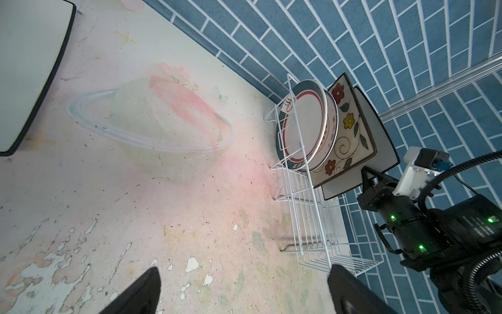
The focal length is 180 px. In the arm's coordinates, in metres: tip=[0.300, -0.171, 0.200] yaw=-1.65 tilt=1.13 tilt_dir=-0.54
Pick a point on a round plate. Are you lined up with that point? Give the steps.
Round plate: at (321, 155)
Spot straight below the gripper: (142, 267)
Gap right in the image: about 0.276 m
Gap up in the image: about 0.200 m
Image right, in the arm's axes = (cos(yaw), sin(yaw)) = (cos(-1.65), sin(-1.65)) = (-0.079, -0.997)
Image up, in the arm's axes = (-sin(yaw), cos(yaw)) = (0.997, -0.079)
Move = gap right * image right + gap up * image up = 0.276 * (-0.079, -0.997) + 0.200 * (0.997, -0.079) = (0.178, -0.291) m
Target = tip + move = (0.300, -0.171) + (0.178, -0.291) = (0.478, -0.462) m
Distance to move = sqrt(0.178^2 + (-0.291)^2) = 0.341 m
Lined up (within 0.02 m)? 0.341 >= 0.02, so no
